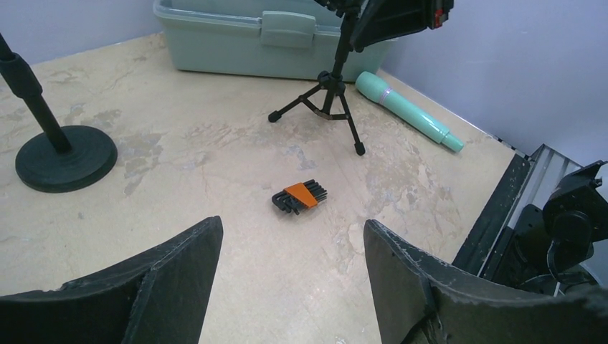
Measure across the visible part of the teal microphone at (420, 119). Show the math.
True size: about 23.5 cm
Endpoints: (358, 77), (462, 147)
Apparent size = sqrt((462 - 358)^2 + (147 - 77)^2) = 125 px
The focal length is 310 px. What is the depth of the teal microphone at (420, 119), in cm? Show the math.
Depth = focal length * true size / apparent size = 310 * 23.5 / 125 = 58.3 cm
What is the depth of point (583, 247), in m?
0.354
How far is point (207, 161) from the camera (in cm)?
45.3
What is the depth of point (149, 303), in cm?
7.8
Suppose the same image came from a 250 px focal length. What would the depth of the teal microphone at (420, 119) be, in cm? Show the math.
Depth = focal length * true size / apparent size = 250 * 23.5 / 125 = 47.0 cm
